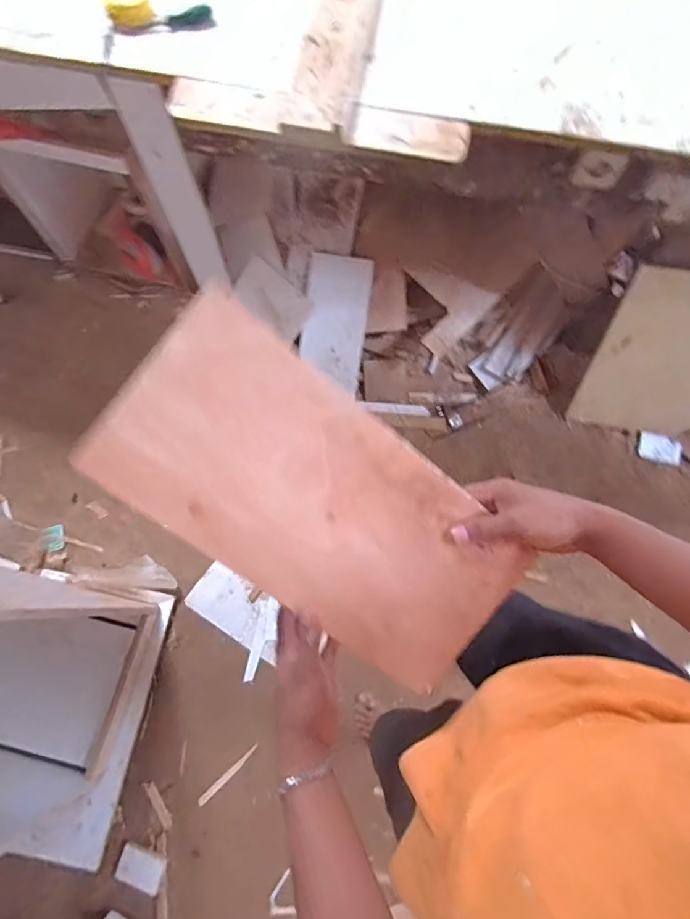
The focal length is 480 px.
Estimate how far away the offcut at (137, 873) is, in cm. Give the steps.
Edge pixels: (119, 859), (163, 879)
Physical size ≈ 11.9 cm
Apparent size = √((163 - 119)² + (879 - 859)²) = 48 px
Depth = focal length · physical size / apparent size = 480 · 11.9 / 48 = 119.0 cm
